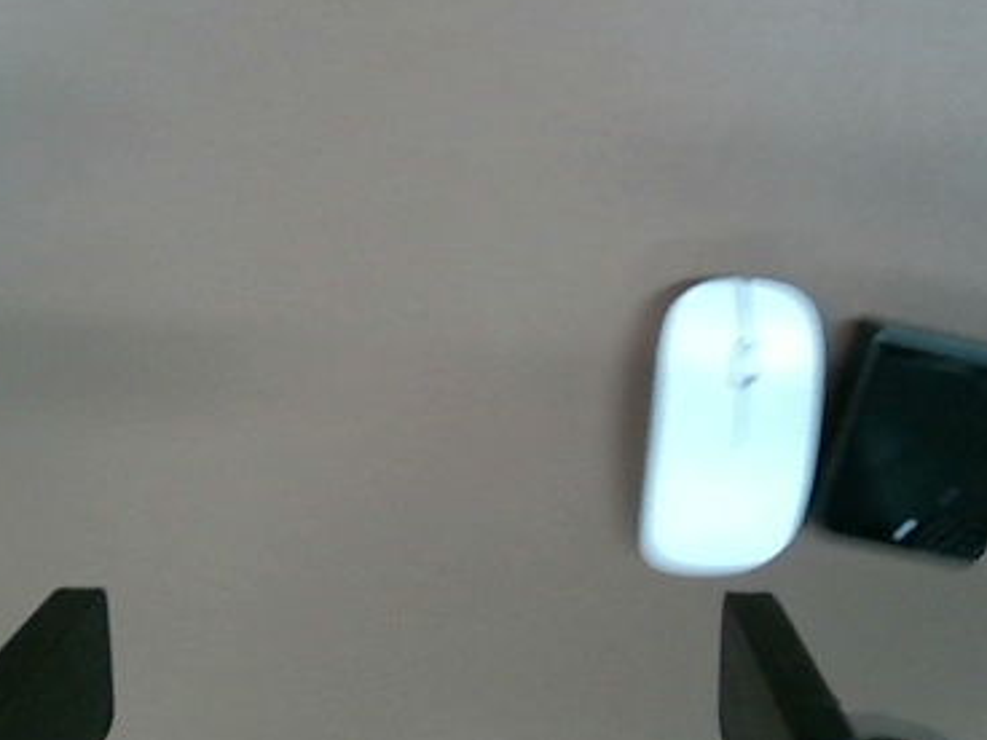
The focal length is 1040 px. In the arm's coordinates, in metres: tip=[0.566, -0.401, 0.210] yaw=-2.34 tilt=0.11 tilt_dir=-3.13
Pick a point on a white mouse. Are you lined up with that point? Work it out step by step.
White mouse: at (736, 398)
Going straight down, the gripper lands at: (405, 333)
Gap right in the image ≈ 0.114 m
Gap up in the image ≈ -0.021 m
Image right, in the arm's axes = (cos(yaw), sin(yaw)) = (cos(-2.34), sin(-2.34)) = (-0.696, -0.718)
Image up, in the arm's axes = (-sin(yaw), cos(yaw)) = (0.718, -0.696)
Move = gap right × image right + gap up × image up = 0.114 × (-0.696, -0.718) + (-0.021) × (0.718, -0.696) = (-0.094, -0.067) m
New position = tip + move = (0.566, -0.401) + (-0.094, -0.067) = (0.472, -0.468) m
Distance to move = √((-0.094)² + (-0.067)²) = 0.115 m
Lined up (within 0.02 m)? 0.115 ≥ 0.02, so no
